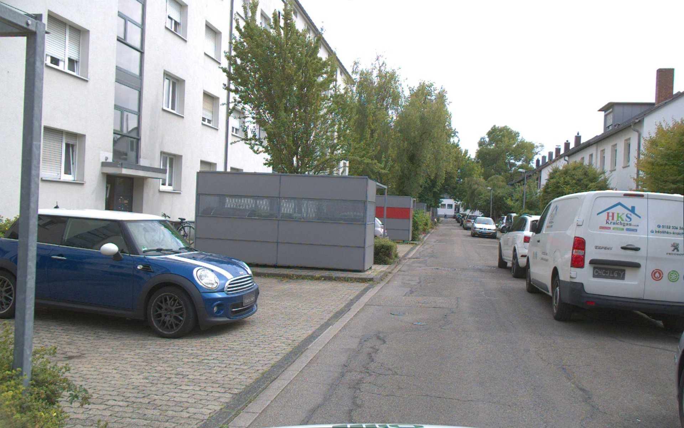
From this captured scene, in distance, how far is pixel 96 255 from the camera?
7227 millimetres

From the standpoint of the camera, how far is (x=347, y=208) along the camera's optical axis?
47.0ft

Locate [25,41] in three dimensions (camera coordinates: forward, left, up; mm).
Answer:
(2765, 1548, 771)

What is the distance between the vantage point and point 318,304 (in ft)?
31.3

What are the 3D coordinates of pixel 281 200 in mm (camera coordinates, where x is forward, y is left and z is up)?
(14601, 1685, 240)

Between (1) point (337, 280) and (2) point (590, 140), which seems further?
(2) point (590, 140)

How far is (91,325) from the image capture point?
7.37 metres

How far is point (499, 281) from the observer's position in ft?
43.7

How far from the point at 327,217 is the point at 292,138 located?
539cm

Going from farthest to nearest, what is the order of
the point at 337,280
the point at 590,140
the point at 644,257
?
the point at 590,140 > the point at 337,280 > the point at 644,257

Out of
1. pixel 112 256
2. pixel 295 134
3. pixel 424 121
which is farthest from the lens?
pixel 424 121

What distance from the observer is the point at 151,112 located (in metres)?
20.0

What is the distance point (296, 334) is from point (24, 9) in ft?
17.5

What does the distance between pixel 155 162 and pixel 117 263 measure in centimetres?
1399

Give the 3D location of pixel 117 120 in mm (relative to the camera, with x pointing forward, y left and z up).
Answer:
(19850, 7951, 2962)

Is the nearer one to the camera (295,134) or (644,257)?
(644,257)

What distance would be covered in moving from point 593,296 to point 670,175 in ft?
23.4

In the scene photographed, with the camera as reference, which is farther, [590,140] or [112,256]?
[590,140]

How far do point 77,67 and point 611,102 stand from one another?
105 feet

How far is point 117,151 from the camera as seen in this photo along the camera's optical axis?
1992cm

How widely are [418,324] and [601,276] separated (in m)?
2.57

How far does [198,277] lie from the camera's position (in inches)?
274

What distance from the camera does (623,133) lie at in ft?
101
